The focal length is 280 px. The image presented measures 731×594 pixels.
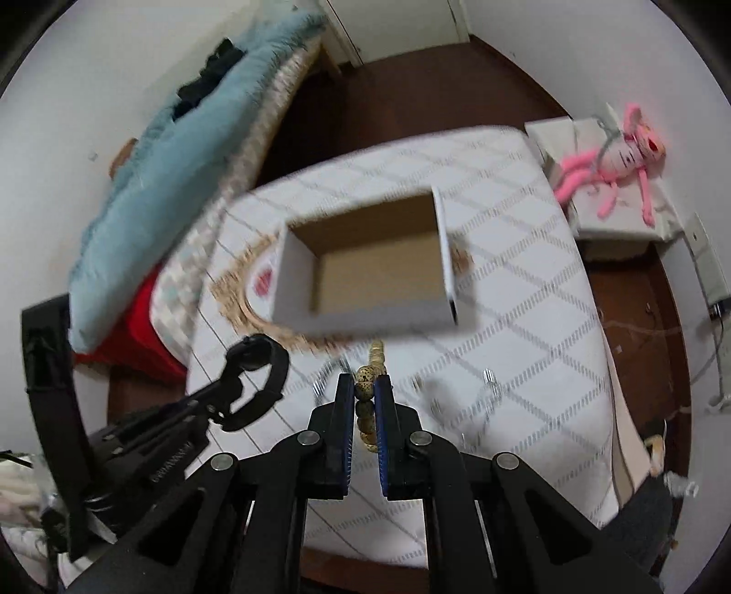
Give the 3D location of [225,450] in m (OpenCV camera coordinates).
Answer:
(-0.191, 0.194, 0.323)

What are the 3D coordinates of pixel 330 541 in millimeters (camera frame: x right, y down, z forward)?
(-37, 258, 234)

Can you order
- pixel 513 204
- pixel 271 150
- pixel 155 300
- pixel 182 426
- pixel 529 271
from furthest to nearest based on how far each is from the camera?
pixel 271 150, pixel 155 300, pixel 513 204, pixel 529 271, pixel 182 426

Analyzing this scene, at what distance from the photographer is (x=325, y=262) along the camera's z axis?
0.360 m

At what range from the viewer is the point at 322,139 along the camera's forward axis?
1.254 meters

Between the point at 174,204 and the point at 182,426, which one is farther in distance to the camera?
the point at 174,204

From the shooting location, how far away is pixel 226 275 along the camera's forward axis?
0.438 m

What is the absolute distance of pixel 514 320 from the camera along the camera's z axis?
251mm

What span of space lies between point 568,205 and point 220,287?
759 millimetres

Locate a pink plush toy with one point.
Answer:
(612, 160)

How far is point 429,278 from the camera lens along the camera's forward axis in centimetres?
29.8

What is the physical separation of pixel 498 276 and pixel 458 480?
0.260 m

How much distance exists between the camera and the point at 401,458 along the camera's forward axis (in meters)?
0.069

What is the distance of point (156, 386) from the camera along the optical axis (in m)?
1.124

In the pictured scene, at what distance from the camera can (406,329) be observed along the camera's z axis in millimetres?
291

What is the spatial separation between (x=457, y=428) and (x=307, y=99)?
7.017 feet

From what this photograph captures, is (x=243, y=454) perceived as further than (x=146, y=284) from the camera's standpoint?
No

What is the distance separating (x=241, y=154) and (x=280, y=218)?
375 mm
